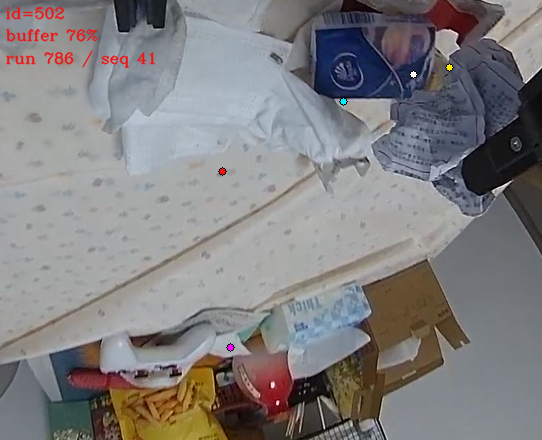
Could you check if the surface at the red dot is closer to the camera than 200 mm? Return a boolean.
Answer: false
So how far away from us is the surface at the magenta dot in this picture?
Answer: It's 655 mm away.
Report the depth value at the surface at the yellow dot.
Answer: Estimated at 179 mm.
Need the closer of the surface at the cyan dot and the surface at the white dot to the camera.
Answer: I'd say the surface at the white dot.
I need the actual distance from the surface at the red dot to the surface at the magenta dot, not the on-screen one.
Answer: About 405 mm apart.
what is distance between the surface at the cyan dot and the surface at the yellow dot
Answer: It's about 134 mm.
